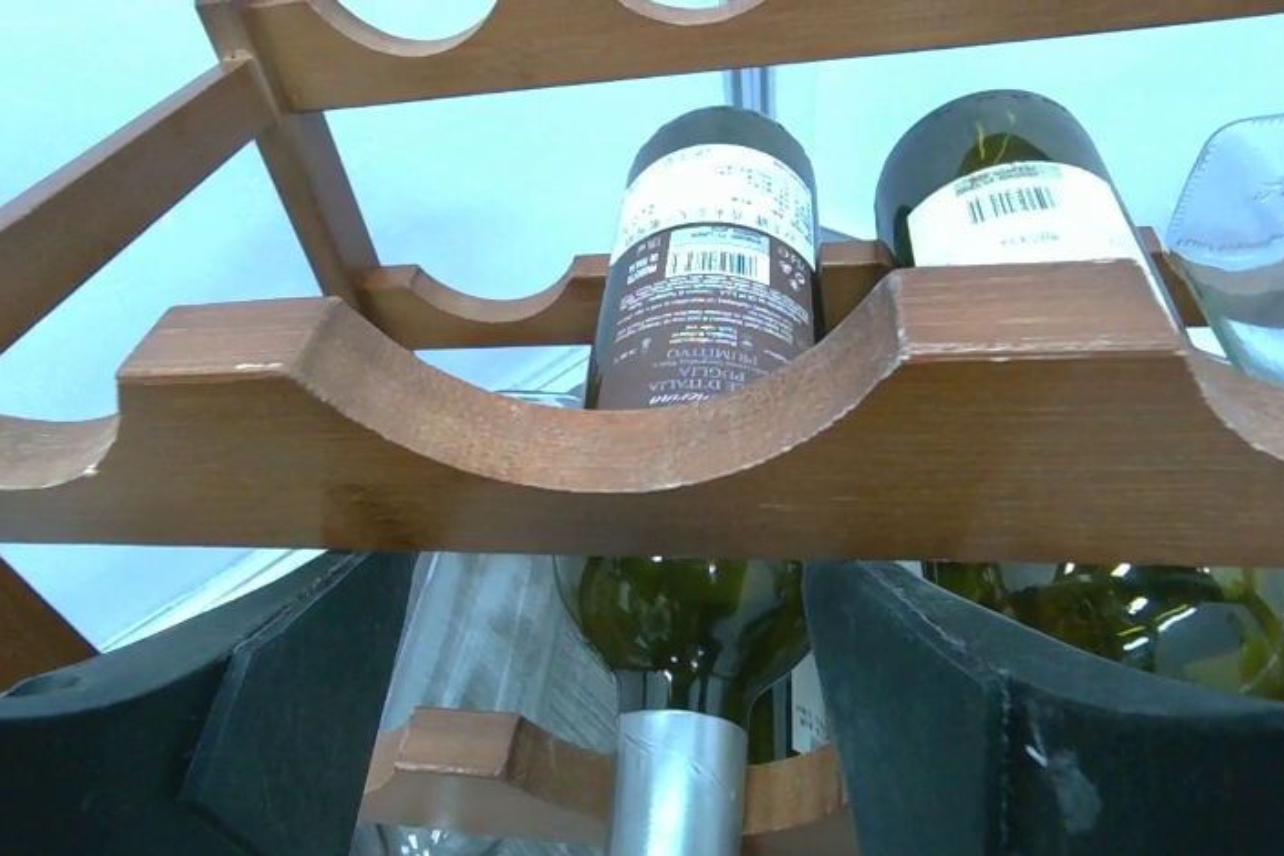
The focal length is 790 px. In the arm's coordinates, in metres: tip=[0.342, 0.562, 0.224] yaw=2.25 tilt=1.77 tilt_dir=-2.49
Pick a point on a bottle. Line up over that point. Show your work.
Bottle: at (692, 625)
Going straight down, the gripper lands at: (625, 666)
Error right in the picture ≈ 0.015 m
Error up in the picture ≈ 0.004 m
Picture right, in the arm's axes = (cos(yaw), sin(yaw)) = (cos(2.25), sin(2.25)) = (-0.628, 0.778)
Picture up, in the arm's axes = (-sin(yaw), cos(yaw)) = (-0.778, -0.628)
Move = error right × picture right + error up × picture up = 0.015 × (-0.628, 0.778) + 0.004 × (-0.778, -0.628) = (-0.013, 0.009) m
Target = tip + move = (0.342, 0.562) + (-0.013, 0.009) = (0.329, 0.571) m
Length of the move = √((-0.013)² + 0.009²) = 0.016 m
Already lined up (within 0.02 m)? 0.016 < 0.02, so yes
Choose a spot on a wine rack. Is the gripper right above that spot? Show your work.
Wine rack: at (998, 378)
Going straight down, the gripper lands at: (625, 666)
Error right in the picture ≈ 0.050 m
Error up in the picture ≈ -0.038 m (measured parallel to the ground, though from here the point appears above the landing spot)
Picture right, in the arm's axes = (cos(yaw), sin(yaw)) = (cos(2.25), sin(2.25)) = (-0.628, 0.778)
Picture up, in the arm's axes = (-sin(yaw), cos(yaw)) = (-0.778, -0.628)
Move = error right × picture right + error up × picture up = 0.050 × (-0.628, 0.778) + (-0.038) × (-0.778, -0.628) = (-0.002, 0.063) m
Target = tip + move = (0.342, 0.562) + (-0.002, 0.063) = (0.340, 0.625) m
Length of the move = √((-0.002)² + 0.063²) = 0.063 m
Lined up (within 0.02 m)? 0.063 ≥ 0.02, so no
